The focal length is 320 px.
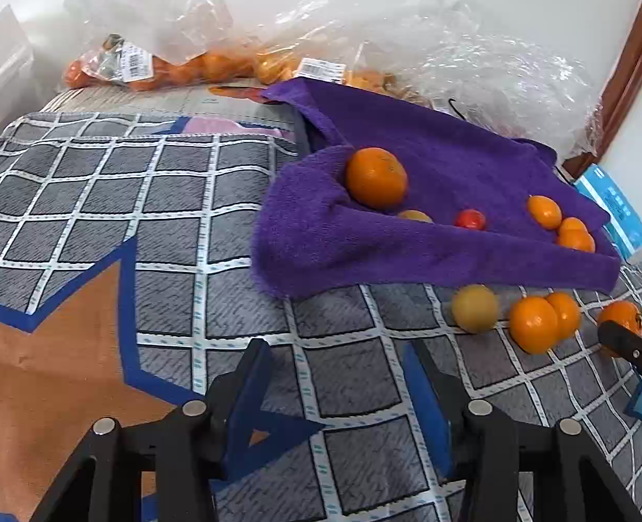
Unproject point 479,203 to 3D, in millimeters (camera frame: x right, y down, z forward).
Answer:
(137, -51, 251)

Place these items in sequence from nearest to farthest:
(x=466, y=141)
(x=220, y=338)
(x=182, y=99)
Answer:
1. (x=220, y=338)
2. (x=182, y=99)
3. (x=466, y=141)

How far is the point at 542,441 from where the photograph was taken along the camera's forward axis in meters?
0.058

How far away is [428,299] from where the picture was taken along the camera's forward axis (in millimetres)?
168

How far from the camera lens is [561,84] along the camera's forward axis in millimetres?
244

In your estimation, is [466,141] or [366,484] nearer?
[366,484]

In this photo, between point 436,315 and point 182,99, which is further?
point 182,99

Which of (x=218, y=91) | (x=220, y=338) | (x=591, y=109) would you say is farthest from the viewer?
(x=591, y=109)

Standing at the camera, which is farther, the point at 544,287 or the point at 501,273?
the point at 544,287

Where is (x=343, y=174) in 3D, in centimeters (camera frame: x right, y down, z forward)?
(1.3, -5.1, 18.3)

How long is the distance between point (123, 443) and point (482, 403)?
3.82 inches

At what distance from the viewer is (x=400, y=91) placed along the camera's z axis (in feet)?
1.128

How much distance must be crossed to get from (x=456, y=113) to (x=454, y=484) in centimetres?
38.7

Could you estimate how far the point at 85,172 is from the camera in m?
0.169

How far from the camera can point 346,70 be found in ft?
1.049

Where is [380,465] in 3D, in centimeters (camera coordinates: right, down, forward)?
(2.1, 7.6, 10.0)

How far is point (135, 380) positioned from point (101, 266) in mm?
61

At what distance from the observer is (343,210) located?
137mm

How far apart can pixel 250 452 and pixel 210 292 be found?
6.9cm

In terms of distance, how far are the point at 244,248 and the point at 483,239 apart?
0.420ft

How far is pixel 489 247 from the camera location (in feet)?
0.536

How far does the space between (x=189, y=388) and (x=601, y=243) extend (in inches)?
14.97

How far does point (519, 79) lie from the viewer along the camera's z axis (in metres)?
0.302
